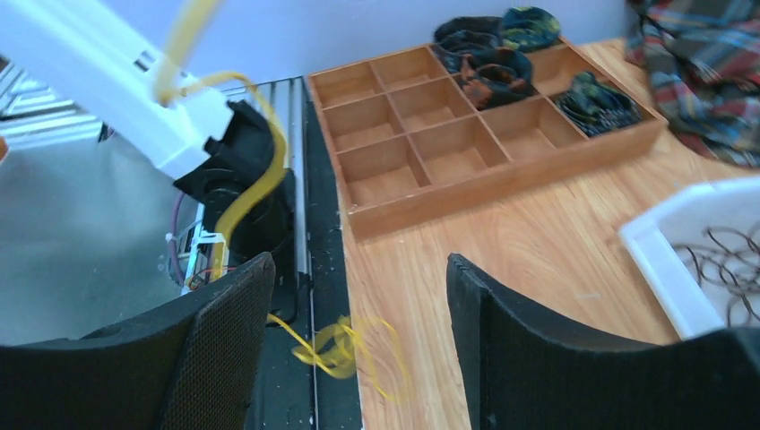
is the wooden tray at 418,160 more right than the gripper fingers yes
depth from camera for the wooden tray at 418,160
Answer in centimeters. Tell me briefly. The wooden tray at 418,160 sits about 40.9 centimetres away.
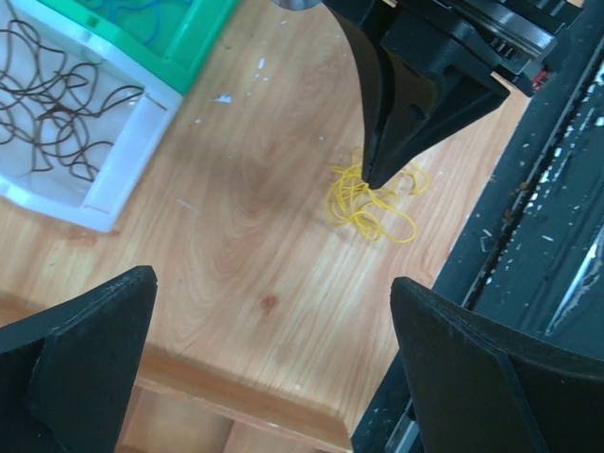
is the white bin at 11,120 more right than the gripper fingers no
depth from camera for the white bin at 11,120
Answer in centimeters. Tell me briefly. The white bin at 11,120 sits about 32.3 centimetres away.
